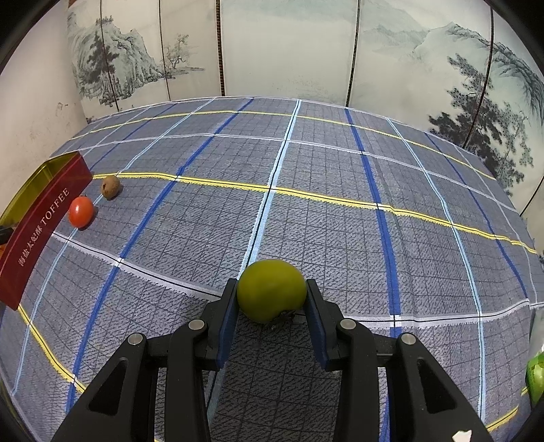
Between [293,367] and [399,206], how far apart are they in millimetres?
174

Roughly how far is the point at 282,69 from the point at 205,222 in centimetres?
73.1

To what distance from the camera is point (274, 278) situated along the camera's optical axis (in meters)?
0.10

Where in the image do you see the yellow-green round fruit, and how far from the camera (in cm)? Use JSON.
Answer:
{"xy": [271, 290], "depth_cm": 9.6}

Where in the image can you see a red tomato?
(81, 211)

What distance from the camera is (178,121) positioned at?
32.9 centimetres

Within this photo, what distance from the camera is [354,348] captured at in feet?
0.20

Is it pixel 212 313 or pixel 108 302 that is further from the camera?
pixel 108 302

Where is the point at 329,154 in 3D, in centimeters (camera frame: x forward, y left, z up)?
(23.8, -7.4, 9.5)

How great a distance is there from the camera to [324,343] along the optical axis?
0.225ft

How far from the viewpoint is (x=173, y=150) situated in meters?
0.25

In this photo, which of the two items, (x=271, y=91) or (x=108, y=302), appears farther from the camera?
(x=271, y=91)

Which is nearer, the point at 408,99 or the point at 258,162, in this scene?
the point at 258,162

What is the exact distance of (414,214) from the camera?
174 mm

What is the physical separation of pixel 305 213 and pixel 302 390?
0.13 meters

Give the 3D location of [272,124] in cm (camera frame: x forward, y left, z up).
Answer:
(29.7, -0.5, 16.7)

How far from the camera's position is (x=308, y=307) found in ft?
0.32

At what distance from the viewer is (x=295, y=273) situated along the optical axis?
0.10 metres

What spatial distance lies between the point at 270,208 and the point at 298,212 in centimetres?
2.4
